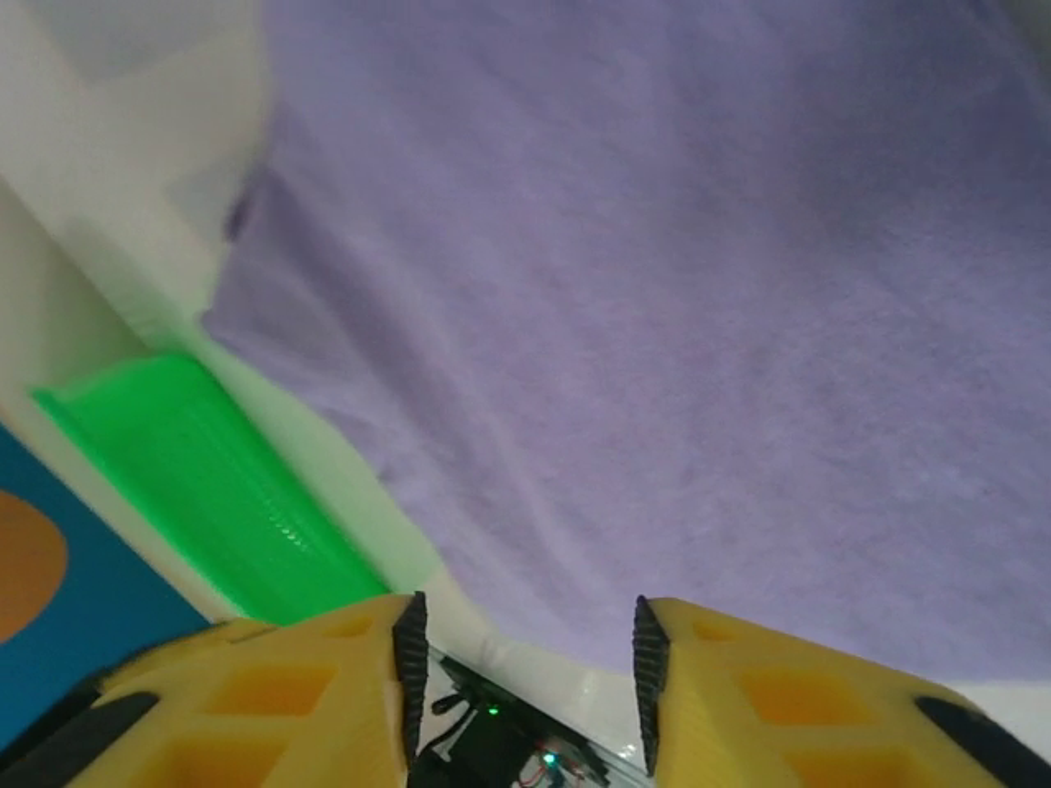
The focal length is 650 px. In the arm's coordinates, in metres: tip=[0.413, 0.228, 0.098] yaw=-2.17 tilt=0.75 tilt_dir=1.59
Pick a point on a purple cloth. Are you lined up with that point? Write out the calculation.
Purple cloth: pixel (690, 296)
Going straight down, the gripper lands at: (771, 315)
Error right in the image ≈ -0.018 m
Error up in the image ≈ -0.005 m, after correcting for the viewing angle (in raw pixels, the point is above the landing spot)
Image right, in the arm's axes = (cos(yaw), sin(yaw)) = (cos(-2.17), sin(-2.17)) = (-0.564, -0.826)
Image up, in the arm's axes = (-sin(yaw), cos(yaw)) = (0.826, -0.564)
Move = error right * image right + error up * image up = -0.018 * (-0.564, -0.826) + (-0.005) * (0.826, -0.564) = (0.006, 0.018) m
New position = tip + move = (0.413, 0.228) + (0.006, 0.018) = (0.419, 0.246) m
Distance to move = sqrt(0.006^2 + 0.018^2) = 0.019 m
Lined up (within 0.02 m)? 0.019 < 0.02, so yes
